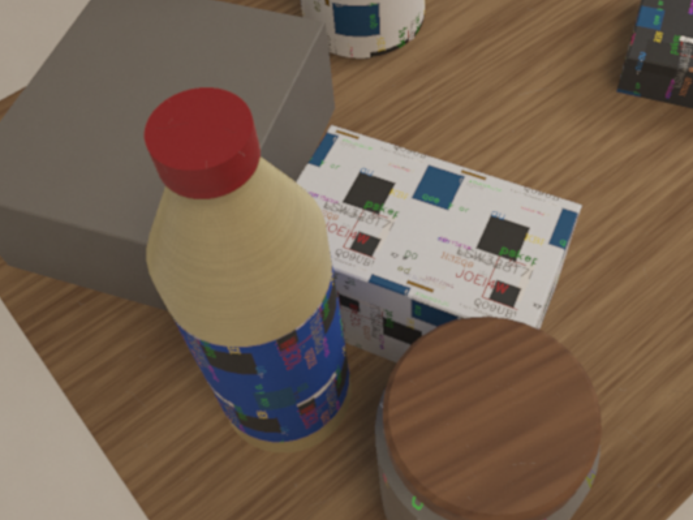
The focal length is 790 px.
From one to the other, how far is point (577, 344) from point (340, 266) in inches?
5.14

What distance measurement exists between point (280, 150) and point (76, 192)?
9.9 centimetres

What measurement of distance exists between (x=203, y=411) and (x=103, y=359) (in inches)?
2.36

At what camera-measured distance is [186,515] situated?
34.7 cm

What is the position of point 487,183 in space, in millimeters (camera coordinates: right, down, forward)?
(62, -34, 345)

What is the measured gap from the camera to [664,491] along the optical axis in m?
0.337

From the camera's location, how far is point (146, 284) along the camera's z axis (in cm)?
38.2

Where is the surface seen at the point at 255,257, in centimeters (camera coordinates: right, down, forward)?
(-2.7, -0.1, 23.9)

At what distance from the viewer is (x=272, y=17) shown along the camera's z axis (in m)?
0.417

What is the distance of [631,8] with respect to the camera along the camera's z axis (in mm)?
498

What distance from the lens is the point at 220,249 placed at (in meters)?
0.235

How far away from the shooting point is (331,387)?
0.327m

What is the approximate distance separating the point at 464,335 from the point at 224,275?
91 millimetres

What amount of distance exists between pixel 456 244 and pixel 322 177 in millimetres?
69

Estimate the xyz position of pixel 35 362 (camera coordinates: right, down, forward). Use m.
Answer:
(-0.154, 0.051, 0.395)

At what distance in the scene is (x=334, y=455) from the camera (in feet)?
1.169

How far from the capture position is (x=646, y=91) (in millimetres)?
452
